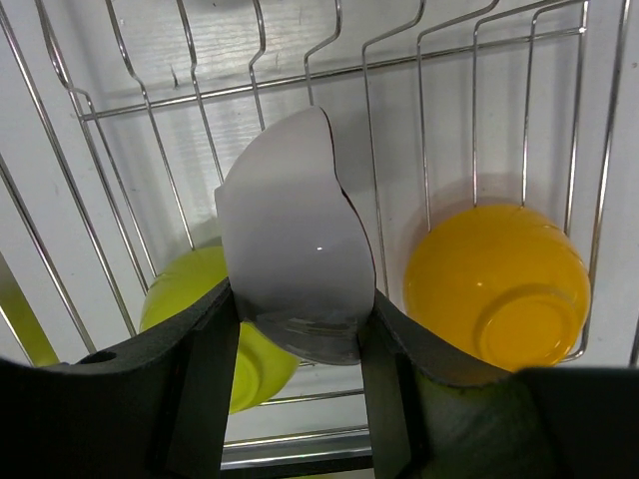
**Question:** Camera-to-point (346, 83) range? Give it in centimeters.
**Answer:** Close to 23.6cm.

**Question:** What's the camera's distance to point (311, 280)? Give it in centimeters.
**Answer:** I'd say 12.2cm.

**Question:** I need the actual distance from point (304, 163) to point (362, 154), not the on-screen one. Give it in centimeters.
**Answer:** I'd say 14.4cm.

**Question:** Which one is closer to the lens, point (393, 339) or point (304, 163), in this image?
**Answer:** Point (393, 339) is closest.

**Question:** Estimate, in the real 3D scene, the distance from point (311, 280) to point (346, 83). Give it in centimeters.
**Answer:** Close to 15.9cm.

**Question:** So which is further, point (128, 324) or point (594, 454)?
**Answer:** It would be point (128, 324).

